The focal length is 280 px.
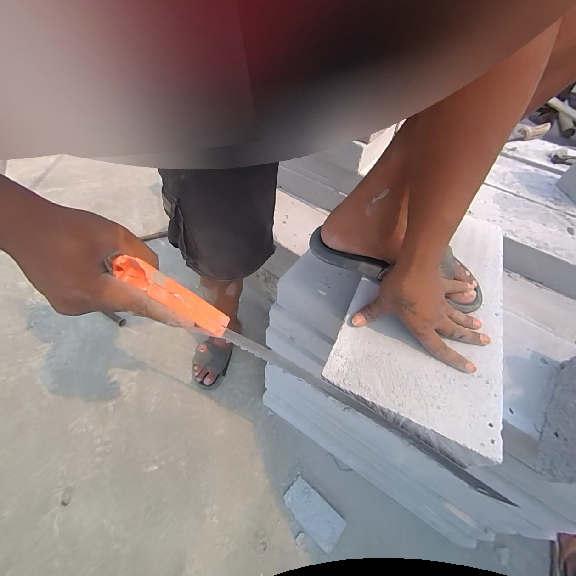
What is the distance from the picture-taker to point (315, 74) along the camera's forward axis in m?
0.306

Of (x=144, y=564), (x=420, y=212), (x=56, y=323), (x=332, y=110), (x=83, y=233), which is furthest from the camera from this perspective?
(x=56, y=323)

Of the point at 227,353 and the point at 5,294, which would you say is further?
the point at 5,294

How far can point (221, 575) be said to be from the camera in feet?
2.121

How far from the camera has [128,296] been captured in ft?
0.708

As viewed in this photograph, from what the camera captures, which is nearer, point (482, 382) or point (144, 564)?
point (482, 382)

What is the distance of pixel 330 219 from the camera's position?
407mm

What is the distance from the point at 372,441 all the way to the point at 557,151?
105.3 centimetres

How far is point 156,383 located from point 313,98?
92.8 centimetres

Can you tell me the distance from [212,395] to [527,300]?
0.890 m

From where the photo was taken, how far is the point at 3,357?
0.946 meters

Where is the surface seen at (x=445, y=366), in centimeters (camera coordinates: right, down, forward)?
(19.2, 9.5, 34.2)

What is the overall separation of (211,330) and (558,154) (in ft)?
3.943

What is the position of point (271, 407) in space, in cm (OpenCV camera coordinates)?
(-5.1, 36.5, 85.6)

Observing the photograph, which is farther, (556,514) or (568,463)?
(556,514)

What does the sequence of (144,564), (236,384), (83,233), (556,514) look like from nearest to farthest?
(83,233) < (556,514) < (144,564) < (236,384)

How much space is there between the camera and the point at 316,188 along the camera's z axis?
867mm

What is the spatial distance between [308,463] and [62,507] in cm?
64.1

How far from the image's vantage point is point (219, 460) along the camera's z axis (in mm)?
789

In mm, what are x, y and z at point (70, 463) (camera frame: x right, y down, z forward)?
(-598, 481, 771)

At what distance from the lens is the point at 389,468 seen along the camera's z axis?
0.692 m

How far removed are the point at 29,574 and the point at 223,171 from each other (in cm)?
99.6

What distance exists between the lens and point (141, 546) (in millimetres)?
676
